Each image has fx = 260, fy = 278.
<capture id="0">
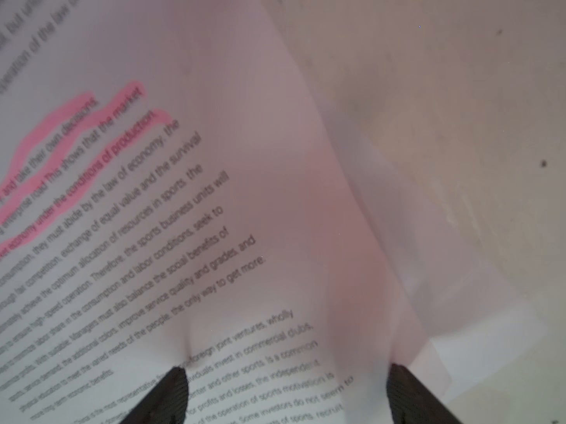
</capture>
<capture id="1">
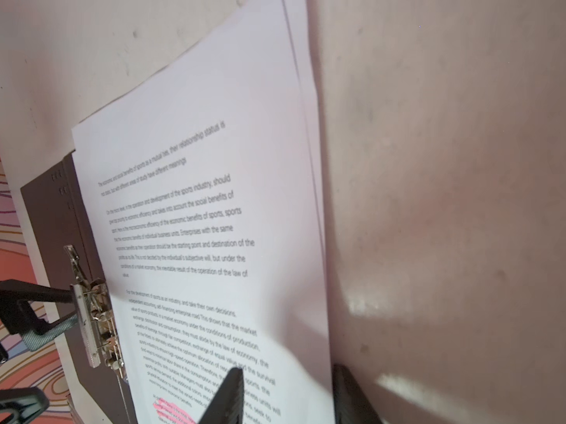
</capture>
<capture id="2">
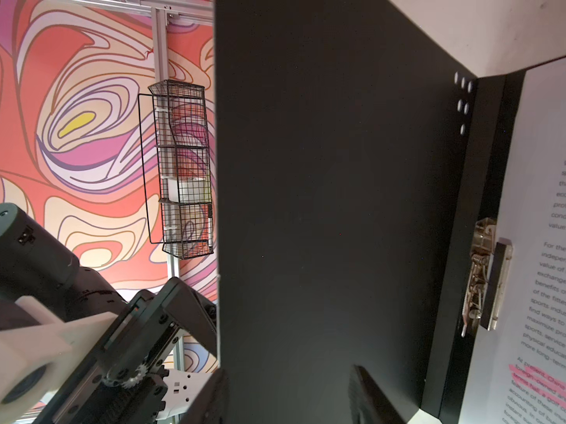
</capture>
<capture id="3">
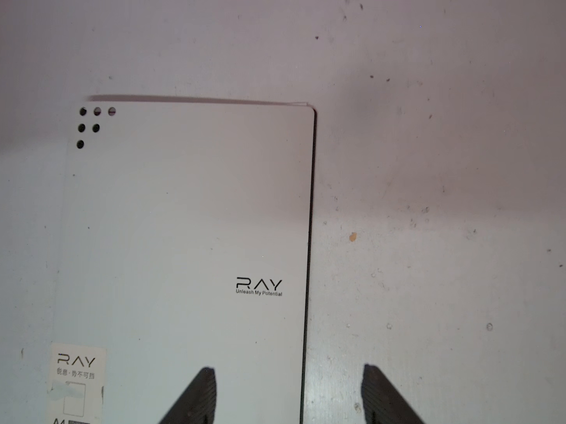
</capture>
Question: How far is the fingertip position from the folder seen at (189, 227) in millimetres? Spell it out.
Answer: One hundred ninety-one millimetres.

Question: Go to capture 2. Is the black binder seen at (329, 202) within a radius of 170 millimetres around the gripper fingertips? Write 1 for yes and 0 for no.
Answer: 1

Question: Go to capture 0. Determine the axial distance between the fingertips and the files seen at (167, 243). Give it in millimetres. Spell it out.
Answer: Twenty-one millimetres.

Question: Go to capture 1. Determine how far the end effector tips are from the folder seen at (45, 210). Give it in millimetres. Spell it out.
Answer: Three hundred eighty-seven millimetres.

